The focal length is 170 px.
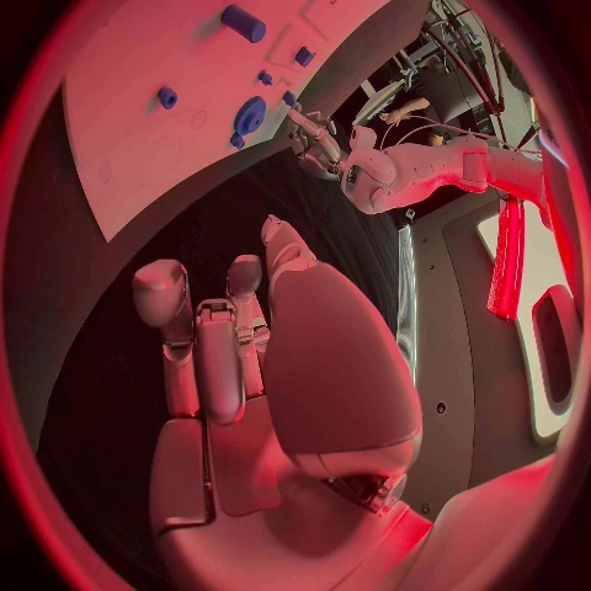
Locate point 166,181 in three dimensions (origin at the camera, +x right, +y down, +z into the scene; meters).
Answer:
(-0.178, -0.130, 0.177)

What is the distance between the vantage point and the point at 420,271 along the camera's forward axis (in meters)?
2.00

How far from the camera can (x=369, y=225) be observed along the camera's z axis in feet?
5.71

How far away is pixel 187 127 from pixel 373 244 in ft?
6.30

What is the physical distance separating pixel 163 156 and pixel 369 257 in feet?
5.71

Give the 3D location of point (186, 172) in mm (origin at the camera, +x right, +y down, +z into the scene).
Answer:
(-164, -153, 202)

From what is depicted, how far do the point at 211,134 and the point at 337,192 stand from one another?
53.86 inches

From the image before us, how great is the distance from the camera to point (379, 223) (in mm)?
2046

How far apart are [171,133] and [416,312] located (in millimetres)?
2454

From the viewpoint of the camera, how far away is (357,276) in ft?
4.35

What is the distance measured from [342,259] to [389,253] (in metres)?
1.45

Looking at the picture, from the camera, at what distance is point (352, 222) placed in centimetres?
142.2

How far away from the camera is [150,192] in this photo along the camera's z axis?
16.1 centimetres

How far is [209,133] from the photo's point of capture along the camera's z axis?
17.8cm

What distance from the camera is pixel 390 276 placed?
2.02 meters

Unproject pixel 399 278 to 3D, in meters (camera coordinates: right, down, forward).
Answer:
(1.694, -0.202, 2.275)

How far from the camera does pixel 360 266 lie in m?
1.38
